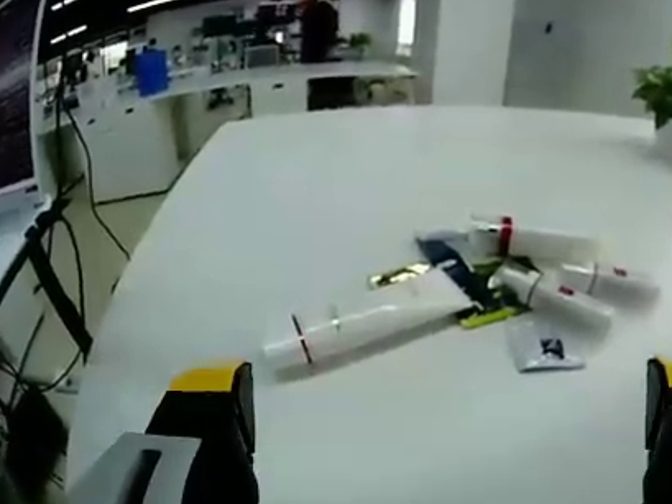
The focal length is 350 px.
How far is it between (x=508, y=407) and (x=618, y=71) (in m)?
2.890

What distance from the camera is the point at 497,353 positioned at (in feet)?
0.853

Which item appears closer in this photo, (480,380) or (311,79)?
(480,380)

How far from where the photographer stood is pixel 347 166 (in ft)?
2.051

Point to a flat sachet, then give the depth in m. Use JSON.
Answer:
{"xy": [547, 350], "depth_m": 0.246}

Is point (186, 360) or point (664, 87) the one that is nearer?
point (186, 360)

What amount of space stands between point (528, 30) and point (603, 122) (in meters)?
2.422

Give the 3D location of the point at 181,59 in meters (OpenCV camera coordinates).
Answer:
(-2.748, -2.879, 4.632)

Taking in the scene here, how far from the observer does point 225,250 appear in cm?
42.8

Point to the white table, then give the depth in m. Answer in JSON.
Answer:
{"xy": [373, 173], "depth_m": 0.592}

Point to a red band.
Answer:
(301, 339)

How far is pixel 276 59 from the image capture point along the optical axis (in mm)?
3439

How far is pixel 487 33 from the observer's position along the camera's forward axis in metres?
2.250

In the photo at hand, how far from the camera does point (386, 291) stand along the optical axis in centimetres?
30.7

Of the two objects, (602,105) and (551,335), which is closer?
(551,335)

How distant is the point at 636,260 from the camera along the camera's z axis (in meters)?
0.319

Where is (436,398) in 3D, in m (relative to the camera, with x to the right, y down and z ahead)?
(0.068, 0.111, 0.237)

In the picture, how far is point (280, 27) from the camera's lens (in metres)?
4.171

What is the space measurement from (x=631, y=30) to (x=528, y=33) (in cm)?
125.2

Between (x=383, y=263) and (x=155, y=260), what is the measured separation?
30.2cm
